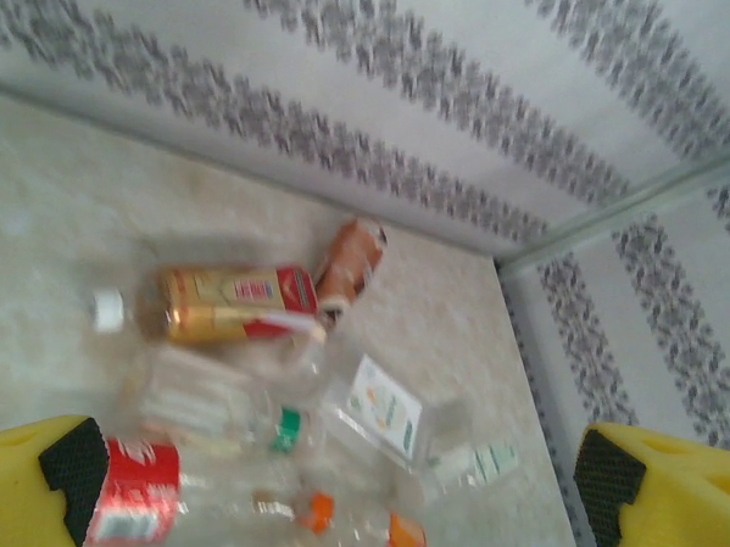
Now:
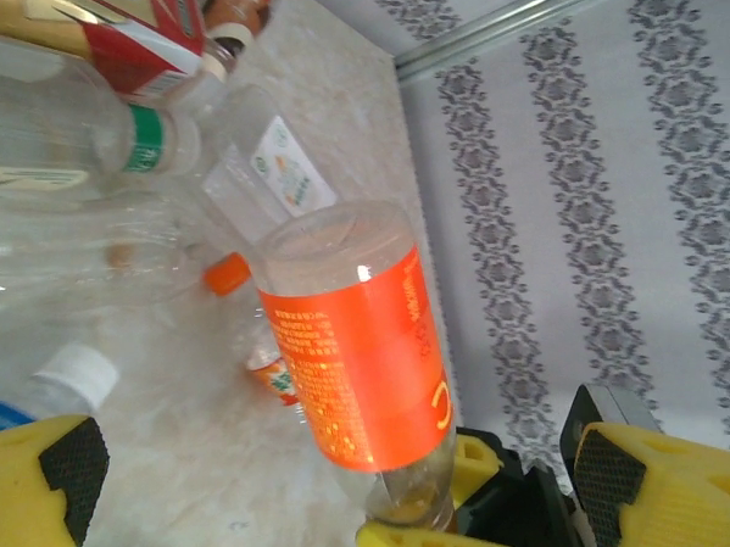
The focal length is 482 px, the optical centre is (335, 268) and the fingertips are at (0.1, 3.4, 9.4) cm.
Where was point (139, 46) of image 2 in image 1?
[273, 327]
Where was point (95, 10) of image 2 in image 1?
[250, 314]
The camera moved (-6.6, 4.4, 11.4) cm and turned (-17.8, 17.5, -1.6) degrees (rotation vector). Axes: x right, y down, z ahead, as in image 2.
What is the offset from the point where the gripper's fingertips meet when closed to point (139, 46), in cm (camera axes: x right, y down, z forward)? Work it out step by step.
Same point in image 1: (273, 327)
Lens distortion: small
Corrected for the turn = (273, 327) rotated by (17.8, -17.5, 1.6) degrees = (109, 169)
Disparity in y = 169 - 46 = 123 px
Pixels from centre = 169 - 268 = -99 px
Depth = (focal length × move down - pixels from centre × move ahead) / disparity = (482 × 4.4 - (-99) × 11.4) / 123 = (2120.8 - (-1128.6)) / 123 = 3249.4 / 123 = 26.4 cm
Right of the camera ≈ -10.9 cm
Down from the camera ≈ -12.3 cm
Offset = (right, down, depth) - fingertips = (-10.9, -12.3, 26.4) - (0.1, 3.4, 9.4) = (-11.0, -15.7, 17.0) cm
Between the fingers? no
